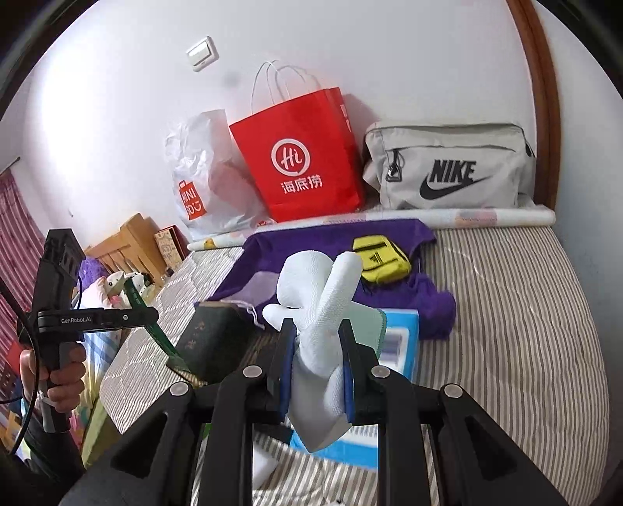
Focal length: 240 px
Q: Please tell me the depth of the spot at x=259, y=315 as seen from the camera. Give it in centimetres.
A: 32 centimetres
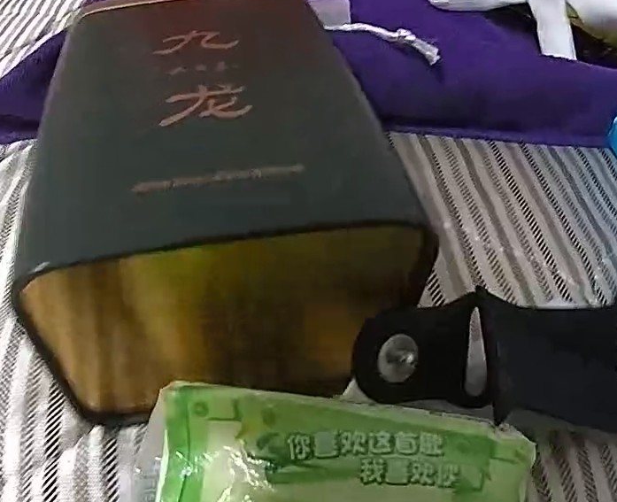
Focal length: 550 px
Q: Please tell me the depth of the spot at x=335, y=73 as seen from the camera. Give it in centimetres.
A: 13 centimetres
